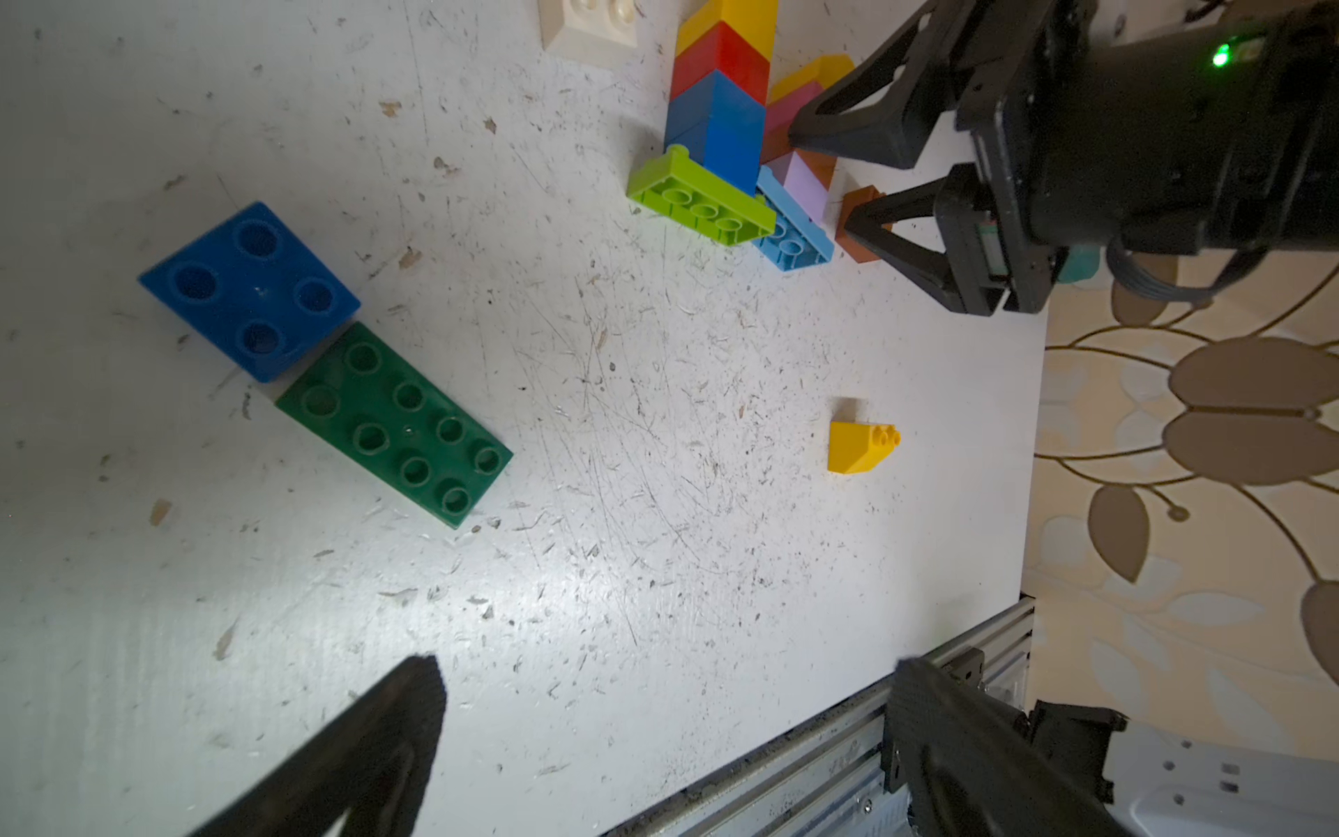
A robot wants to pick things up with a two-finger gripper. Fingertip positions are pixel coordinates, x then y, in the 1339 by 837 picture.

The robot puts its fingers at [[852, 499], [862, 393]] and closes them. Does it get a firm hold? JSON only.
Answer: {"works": true}

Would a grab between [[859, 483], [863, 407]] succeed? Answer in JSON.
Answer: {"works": true}

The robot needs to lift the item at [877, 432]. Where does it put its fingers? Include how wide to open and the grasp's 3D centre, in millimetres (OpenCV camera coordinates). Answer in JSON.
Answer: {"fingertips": [[852, 389], [852, 502]], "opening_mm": 72, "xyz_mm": [124, 17, 312]}

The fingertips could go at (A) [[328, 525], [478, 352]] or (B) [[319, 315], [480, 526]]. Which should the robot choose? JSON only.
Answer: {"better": "A", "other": "blocked"}

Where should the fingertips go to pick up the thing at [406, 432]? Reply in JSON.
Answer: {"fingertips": [[345, 502], [462, 368]]}

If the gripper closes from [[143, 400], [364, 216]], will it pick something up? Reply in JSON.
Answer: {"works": true}

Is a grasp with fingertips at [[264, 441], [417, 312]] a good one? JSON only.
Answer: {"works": false, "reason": "slips"}

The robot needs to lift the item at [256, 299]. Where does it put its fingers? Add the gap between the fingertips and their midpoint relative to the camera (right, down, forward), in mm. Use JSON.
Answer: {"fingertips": [[171, 372], [347, 239]], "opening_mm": 54, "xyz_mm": [-112, -31, 129]}

